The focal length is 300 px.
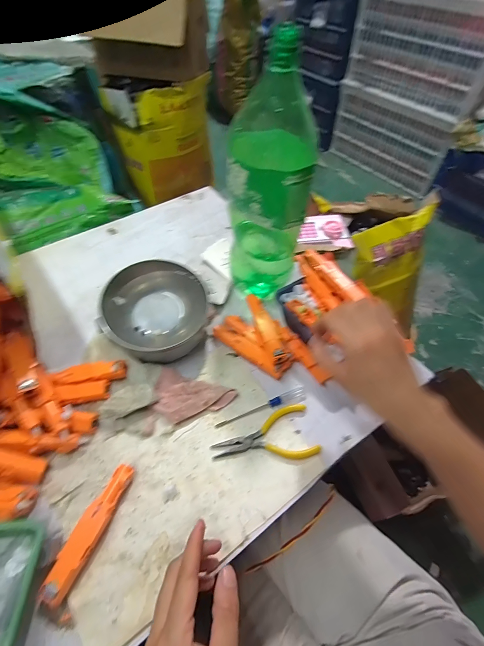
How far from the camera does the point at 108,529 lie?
312 millimetres

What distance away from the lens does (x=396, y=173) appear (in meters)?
1.755

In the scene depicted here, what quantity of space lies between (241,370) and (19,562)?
295 mm

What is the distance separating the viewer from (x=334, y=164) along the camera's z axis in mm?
2013

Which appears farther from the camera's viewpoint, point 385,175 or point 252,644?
point 385,175

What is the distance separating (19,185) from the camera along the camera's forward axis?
769 millimetres

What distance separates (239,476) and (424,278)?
133.4 centimetres

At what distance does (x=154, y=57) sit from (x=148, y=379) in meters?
0.962

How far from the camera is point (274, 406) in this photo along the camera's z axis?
1.313 feet

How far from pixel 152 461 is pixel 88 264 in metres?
0.364

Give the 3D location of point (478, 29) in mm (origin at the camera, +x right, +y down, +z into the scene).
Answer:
(897, -1110, 1152)

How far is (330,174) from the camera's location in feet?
6.217

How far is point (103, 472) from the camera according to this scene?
34.9 centimetres

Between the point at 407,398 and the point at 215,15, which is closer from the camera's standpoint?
the point at 407,398

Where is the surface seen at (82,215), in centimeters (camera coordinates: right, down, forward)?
(-32.5, -21.8, 62.0)

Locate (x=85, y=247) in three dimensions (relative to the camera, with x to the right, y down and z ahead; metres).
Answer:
(-0.289, -0.139, 0.561)

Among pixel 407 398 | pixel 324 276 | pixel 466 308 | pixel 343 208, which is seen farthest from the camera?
pixel 466 308

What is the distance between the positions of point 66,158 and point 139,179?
0.289 meters

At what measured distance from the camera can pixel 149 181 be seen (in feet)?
3.461

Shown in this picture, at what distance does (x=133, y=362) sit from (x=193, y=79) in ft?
2.913

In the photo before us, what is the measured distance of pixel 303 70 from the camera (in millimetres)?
1787

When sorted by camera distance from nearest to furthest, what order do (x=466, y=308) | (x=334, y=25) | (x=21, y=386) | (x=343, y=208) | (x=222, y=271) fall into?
(x=21, y=386)
(x=222, y=271)
(x=343, y=208)
(x=466, y=308)
(x=334, y=25)
